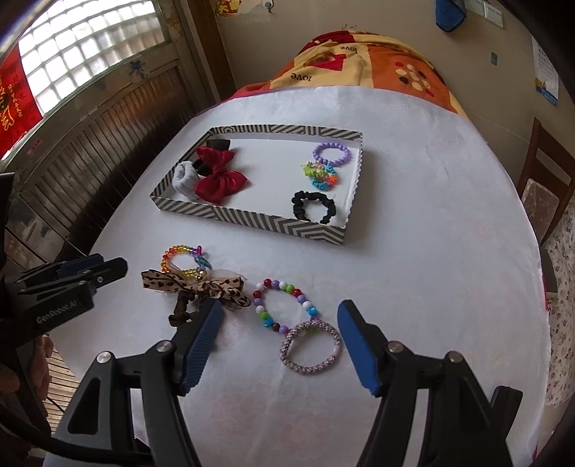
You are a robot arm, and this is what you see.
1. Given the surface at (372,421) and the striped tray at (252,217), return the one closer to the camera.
the surface at (372,421)
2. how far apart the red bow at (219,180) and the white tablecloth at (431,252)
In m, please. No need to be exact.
0.33 metres
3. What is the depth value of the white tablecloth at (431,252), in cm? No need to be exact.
24 centimetres
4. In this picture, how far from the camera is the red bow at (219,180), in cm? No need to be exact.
34 centimetres
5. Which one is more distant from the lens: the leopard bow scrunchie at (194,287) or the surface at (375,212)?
the surface at (375,212)
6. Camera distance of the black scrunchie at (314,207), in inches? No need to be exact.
12 inches
